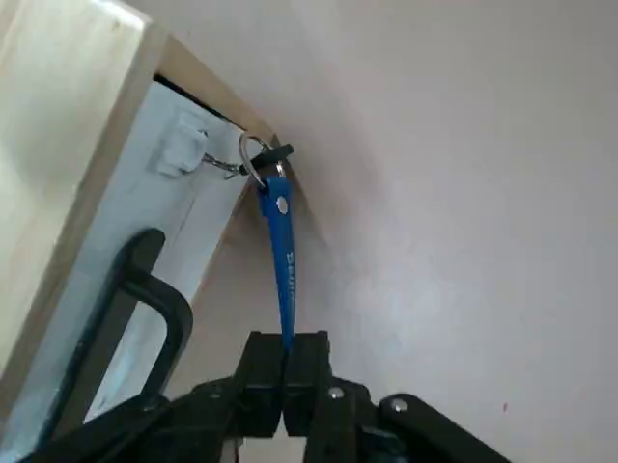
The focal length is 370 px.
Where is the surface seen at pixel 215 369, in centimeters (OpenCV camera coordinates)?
(-8.5, 11.9, 32.8)

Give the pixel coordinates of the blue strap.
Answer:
(281, 250)

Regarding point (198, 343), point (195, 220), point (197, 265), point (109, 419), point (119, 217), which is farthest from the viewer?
point (198, 343)

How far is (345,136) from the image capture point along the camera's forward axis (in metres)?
0.29

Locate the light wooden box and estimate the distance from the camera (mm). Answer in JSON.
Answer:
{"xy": [72, 145], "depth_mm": 99}

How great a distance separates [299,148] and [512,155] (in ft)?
0.54

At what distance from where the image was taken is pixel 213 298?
319 mm

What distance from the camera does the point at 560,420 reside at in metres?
0.31

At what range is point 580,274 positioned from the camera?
0.30m

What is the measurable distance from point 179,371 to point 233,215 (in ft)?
0.50

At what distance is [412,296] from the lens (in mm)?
308

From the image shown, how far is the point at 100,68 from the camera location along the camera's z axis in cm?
9.6

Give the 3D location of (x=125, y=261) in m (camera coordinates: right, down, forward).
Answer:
(-0.073, 0.010, 0.146)

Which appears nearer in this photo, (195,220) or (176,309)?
(176,309)

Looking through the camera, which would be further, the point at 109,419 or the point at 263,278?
the point at 263,278

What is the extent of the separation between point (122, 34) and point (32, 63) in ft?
0.08

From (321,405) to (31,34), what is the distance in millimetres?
121

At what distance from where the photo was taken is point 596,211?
289mm

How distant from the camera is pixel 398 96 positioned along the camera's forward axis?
28.8 cm
